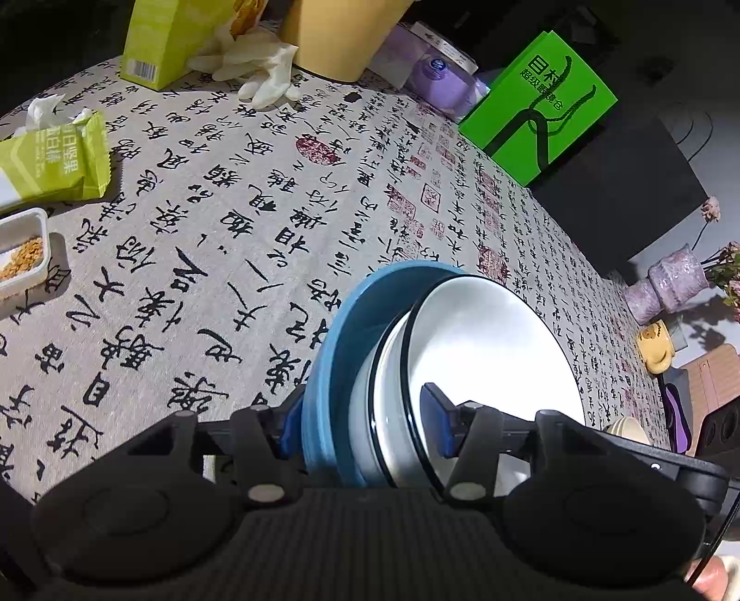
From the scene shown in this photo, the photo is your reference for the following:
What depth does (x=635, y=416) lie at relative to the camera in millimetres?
433

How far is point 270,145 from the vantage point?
261mm

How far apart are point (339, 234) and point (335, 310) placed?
66 millimetres

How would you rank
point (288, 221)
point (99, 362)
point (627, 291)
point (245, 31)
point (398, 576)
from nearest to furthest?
point (398, 576) → point (99, 362) → point (288, 221) → point (245, 31) → point (627, 291)

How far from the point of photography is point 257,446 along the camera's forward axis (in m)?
0.076

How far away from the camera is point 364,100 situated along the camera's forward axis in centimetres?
41.1

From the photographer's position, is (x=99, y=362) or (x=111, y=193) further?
(x=111, y=193)

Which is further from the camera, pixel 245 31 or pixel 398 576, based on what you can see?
pixel 245 31

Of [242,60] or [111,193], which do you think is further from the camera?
[242,60]

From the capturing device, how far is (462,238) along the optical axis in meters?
0.349

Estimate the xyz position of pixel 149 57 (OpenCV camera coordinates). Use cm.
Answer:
(-18.6, -21.3, 19.0)

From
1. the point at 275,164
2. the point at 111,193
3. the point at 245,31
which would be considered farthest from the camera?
the point at 245,31

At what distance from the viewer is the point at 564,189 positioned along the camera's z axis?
57.7cm

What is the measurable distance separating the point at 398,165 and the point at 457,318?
25.0 centimetres

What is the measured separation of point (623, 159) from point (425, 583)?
0.735 metres

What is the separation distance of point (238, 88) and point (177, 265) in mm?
224

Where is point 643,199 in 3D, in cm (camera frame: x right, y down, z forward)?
(55.4, -22.0, 50.7)

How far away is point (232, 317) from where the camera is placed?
17.6 cm

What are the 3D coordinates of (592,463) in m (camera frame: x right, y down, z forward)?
(0.051, 0.035, 0.061)

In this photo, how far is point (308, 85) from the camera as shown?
1.171 feet

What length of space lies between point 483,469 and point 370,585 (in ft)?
0.130

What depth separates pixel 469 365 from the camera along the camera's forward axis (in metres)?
0.173

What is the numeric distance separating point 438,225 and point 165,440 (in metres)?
0.311
